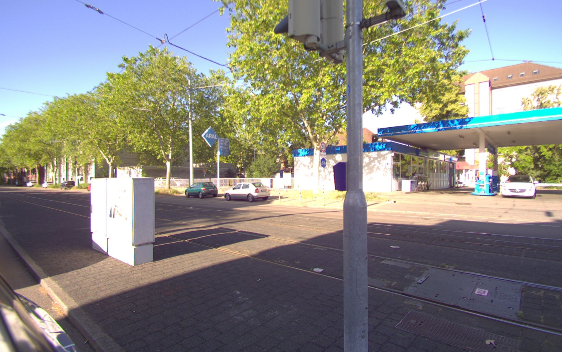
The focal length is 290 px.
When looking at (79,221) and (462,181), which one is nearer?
(79,221)

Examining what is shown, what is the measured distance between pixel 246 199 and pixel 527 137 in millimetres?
23609

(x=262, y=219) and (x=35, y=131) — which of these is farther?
(x=35, y=131)

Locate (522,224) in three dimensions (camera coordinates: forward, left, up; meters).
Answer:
(9.36, -7.88, -1.54)

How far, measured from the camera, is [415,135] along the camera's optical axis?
23.0 metres

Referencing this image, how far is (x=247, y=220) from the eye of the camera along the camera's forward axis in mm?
9821

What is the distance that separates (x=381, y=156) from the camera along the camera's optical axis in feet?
76.0

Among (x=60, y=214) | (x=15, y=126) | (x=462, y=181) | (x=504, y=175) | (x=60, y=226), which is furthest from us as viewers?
(x=15, y=126)

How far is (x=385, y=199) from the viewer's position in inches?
739

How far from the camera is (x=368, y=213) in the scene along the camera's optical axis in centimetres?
1303

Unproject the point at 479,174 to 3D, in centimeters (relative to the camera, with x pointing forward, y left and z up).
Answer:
(4732, -3294, 11)

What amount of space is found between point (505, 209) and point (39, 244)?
17137mm

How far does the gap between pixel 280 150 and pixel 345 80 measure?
186ft

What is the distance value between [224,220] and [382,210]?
28.9 ft

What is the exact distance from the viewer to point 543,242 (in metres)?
6.05

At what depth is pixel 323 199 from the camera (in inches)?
803

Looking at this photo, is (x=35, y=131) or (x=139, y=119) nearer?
(x=139, y=119)

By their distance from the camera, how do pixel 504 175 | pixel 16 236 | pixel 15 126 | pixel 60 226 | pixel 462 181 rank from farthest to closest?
pixel 15 126 → pixel 462 181 → pixel 504 175 → pixel 60 226 → pixel 16 236

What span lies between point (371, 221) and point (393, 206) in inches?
296

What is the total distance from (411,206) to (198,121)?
79.7ft

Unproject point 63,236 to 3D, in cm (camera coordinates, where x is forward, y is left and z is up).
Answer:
(745, 544, -151)

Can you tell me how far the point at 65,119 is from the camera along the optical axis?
39824 mm

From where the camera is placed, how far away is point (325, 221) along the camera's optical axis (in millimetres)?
9596
